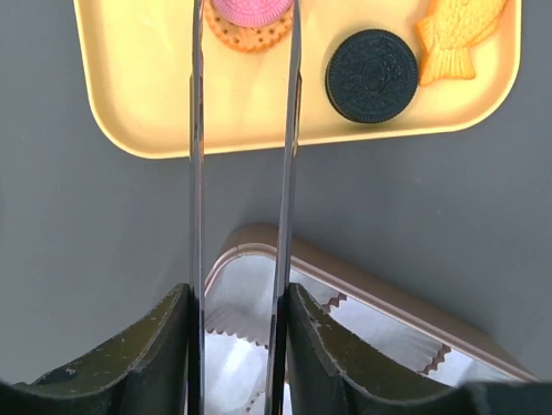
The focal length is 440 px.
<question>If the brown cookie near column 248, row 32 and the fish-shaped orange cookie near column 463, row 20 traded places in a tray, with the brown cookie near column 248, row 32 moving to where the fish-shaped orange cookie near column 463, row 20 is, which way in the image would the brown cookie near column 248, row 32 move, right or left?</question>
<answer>right</answer>
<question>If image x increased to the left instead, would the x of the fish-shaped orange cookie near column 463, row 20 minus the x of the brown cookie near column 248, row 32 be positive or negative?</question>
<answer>negative</answer>
